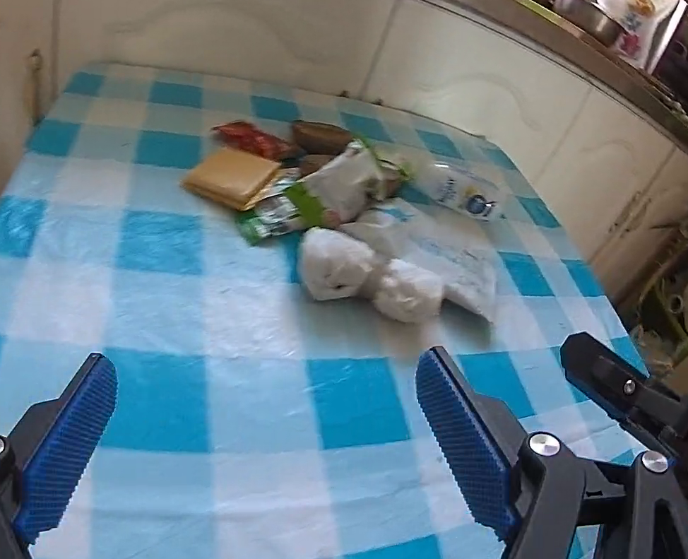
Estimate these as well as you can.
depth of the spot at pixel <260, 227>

29.9 centimeters

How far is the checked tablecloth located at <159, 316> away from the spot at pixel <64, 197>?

12.2 centimeters

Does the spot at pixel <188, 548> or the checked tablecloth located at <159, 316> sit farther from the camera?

the checked tablecloth located at <159, 316>

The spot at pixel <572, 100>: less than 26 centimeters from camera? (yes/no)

no

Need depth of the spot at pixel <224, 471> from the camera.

18.5 centimeters

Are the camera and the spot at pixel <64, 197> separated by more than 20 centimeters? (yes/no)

yes

